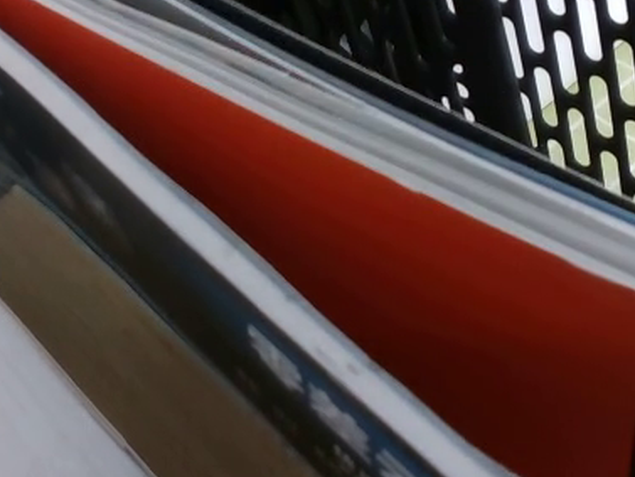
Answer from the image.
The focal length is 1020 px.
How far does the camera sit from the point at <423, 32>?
26.2 cm
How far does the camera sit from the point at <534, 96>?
35.1 cm
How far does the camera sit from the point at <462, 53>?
25.6 cm
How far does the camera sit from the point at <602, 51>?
32.1 cm
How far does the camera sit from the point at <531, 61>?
34.1 cm
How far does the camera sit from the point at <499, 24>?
24.4 cm
